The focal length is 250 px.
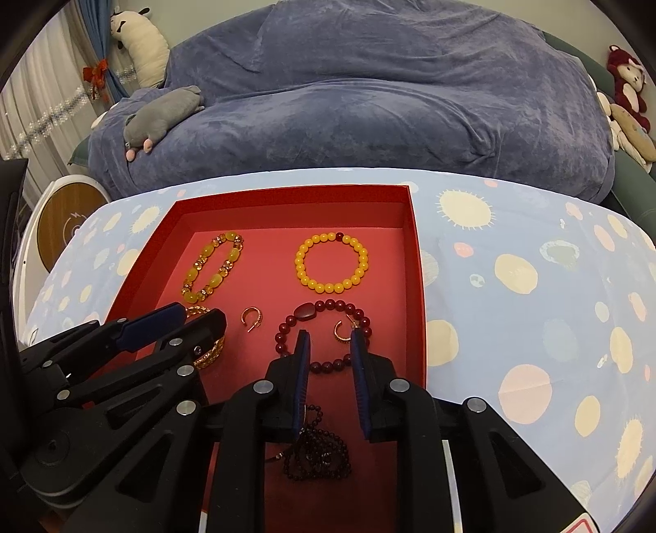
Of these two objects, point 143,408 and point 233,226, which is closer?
point 143,408

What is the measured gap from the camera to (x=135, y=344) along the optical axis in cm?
11.4

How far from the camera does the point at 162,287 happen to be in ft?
0.73

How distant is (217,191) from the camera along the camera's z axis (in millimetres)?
323

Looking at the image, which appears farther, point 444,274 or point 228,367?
point 444,274

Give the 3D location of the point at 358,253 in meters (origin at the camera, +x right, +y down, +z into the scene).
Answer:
(0.025, -0.019, 0.217)

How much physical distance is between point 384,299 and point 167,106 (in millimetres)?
1185

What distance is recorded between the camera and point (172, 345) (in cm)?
9.3

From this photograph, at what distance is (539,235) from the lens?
8.04 inches

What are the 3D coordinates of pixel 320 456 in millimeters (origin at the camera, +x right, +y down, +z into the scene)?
(-5, 107, 123)

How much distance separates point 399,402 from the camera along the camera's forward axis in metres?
0.07

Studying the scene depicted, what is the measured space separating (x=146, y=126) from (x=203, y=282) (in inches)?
39.34

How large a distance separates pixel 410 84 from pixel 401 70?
9.7 centimetres

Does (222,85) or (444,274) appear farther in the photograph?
(222,85)

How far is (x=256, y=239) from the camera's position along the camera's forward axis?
24.7cm

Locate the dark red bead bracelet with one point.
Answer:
[324, 336]

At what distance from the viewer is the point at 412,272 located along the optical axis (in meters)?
0.17

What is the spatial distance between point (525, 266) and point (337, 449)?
219 millimetres
